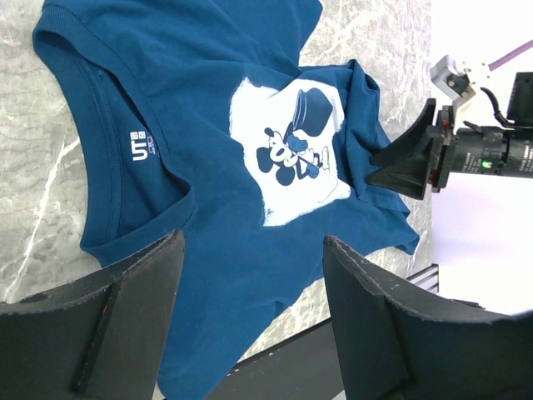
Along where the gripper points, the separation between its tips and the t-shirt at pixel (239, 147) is one hundred sixty-eight millimetres.
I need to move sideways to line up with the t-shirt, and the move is twenty-two millimetres left.
